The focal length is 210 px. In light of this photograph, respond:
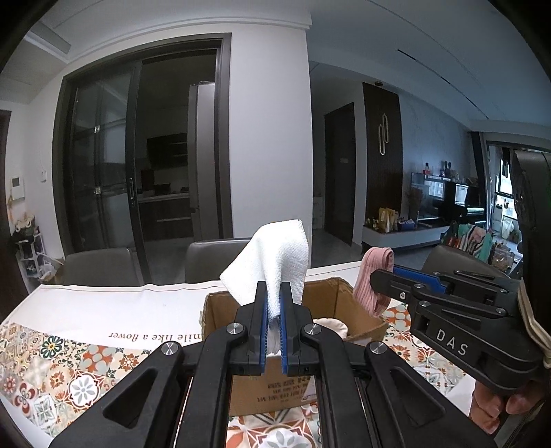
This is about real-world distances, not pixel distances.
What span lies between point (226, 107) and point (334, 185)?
249.1 centimetres

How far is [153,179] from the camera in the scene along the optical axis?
3111 mm

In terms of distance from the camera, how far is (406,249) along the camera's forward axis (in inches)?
94.28

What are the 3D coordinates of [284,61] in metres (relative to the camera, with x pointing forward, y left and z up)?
(1.177, -0.088, 1.278)

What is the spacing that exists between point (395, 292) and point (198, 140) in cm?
163.1

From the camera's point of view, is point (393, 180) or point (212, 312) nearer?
point (212, 312)

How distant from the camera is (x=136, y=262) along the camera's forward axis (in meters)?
1.466

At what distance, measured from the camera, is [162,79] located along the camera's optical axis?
4.894ft

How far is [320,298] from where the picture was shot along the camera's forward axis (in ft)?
1.186

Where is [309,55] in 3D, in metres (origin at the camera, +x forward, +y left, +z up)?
(1.595, -0.375, 1.861)

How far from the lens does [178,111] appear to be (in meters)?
2.778

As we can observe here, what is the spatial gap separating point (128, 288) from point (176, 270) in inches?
66.33

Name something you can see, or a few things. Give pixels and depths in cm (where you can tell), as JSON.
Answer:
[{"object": "open cardboard box", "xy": [327, 296], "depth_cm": 36.3}, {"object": "white cloth", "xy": [276, 257], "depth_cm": 14.0}, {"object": "pink cloth", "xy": [365, 286], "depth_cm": 16.4}, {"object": "patterned tile cloth", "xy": [79, 365]}]

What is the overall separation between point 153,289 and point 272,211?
1040 millimetres

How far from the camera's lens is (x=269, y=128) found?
1319 mm

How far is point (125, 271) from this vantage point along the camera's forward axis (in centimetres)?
61.5

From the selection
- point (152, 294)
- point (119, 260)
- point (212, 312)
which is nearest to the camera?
point (212, 312)

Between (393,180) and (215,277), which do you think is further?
(393,180)
